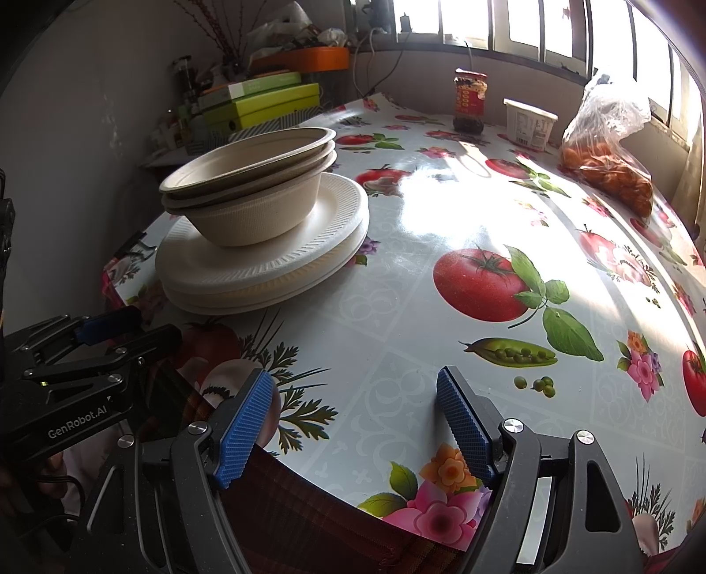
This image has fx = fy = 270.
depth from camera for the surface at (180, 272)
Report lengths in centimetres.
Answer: about 15.4 cm
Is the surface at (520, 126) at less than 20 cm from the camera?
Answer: nope
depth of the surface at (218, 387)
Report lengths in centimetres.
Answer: about 12.6 cm
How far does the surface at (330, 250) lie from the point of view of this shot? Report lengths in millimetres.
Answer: about 157 mm
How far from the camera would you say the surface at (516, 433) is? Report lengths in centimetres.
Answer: about 6.4 cm
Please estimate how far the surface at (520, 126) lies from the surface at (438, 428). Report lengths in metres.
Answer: about 0.552 m
